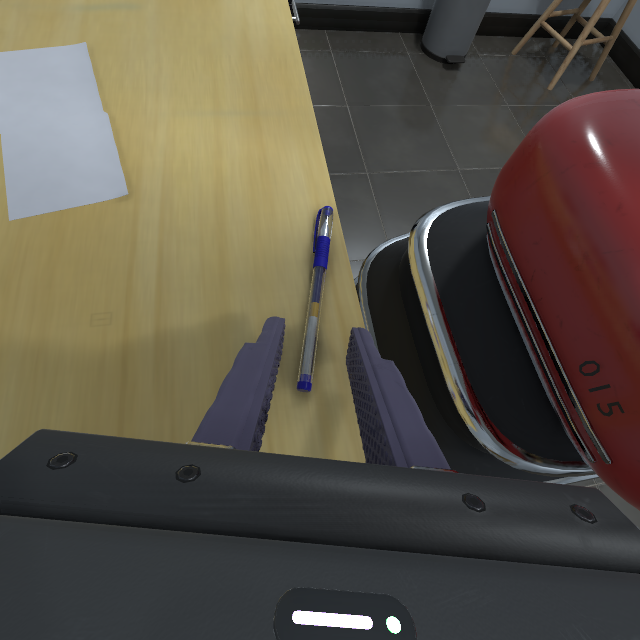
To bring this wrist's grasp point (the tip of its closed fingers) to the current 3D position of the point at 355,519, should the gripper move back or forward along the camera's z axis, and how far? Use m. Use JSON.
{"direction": "back", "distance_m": 0.146}

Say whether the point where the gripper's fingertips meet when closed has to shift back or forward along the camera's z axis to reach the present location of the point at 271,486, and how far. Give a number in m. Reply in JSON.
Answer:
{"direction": "back", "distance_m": 0.141}

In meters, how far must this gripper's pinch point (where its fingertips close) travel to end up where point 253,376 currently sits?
0.084

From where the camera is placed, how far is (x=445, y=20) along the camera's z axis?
5.165 ft

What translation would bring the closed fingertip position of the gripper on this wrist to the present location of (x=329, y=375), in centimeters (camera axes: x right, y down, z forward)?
(0.9, 2.5, 1.9)

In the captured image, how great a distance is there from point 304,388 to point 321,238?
116 millimetres

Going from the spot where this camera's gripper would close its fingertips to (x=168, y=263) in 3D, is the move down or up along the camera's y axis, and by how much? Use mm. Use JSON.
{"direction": "up", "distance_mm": 54}

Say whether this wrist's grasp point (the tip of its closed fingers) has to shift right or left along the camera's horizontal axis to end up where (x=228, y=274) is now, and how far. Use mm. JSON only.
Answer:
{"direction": "left", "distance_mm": 65}

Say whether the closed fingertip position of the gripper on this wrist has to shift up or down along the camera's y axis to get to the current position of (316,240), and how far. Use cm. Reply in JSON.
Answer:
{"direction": "up", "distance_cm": 7.6}

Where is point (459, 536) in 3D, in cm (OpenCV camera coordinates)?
(2.6, 4.0, 6.2)

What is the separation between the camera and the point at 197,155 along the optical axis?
292mm

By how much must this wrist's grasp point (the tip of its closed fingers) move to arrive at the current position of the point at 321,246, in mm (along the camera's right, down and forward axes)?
(3, -68, 48)

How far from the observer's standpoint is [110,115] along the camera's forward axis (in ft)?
0.983

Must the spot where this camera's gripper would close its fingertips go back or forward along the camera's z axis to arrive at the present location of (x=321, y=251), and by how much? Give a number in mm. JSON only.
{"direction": "forward", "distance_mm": 46}

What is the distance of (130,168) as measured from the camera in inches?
10.96

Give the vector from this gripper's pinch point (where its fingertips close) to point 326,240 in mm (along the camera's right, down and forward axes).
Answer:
(7, -74, 51)

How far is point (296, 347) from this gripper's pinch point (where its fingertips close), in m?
0.029

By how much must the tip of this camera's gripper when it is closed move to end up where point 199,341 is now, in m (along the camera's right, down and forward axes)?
(-0.079, 0.002, 0.018)
